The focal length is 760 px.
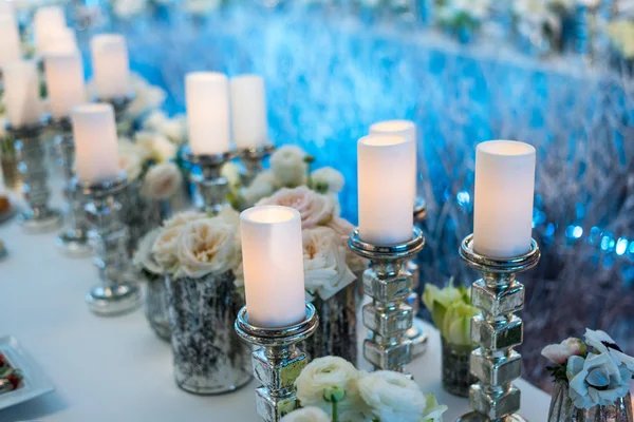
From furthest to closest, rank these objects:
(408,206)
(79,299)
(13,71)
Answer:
(13,71)
(79,299)
(408,206)

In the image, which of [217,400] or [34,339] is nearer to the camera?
[217,400]

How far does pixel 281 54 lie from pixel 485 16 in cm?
93

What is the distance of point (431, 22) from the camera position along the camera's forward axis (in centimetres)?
276

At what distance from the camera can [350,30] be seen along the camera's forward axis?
309 centimetres

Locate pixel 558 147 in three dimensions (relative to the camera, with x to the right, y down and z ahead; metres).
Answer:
(0.54, -0.14, 1.70)

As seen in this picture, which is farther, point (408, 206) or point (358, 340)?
point (358, 340)

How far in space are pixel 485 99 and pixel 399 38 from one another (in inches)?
34.0

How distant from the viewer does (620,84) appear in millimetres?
1748

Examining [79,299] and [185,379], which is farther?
[79,299]

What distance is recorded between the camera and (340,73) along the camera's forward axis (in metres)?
2.53

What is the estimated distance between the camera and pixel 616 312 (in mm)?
1583

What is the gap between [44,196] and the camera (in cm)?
179

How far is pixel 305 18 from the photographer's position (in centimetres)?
345

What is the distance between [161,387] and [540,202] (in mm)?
946

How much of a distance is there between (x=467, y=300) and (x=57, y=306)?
0.75 metres

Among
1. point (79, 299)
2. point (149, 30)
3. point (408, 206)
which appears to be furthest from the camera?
point (149, 30)

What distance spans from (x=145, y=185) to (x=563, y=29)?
144 cm

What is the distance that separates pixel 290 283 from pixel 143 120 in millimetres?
1321

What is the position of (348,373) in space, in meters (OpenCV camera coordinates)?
(0.03, 0.16, 0.72)

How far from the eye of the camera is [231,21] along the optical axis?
3.86 m

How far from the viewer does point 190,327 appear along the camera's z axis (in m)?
1.05

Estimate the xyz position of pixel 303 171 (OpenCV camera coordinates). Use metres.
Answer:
(-0.02, -0.06, 1.21)
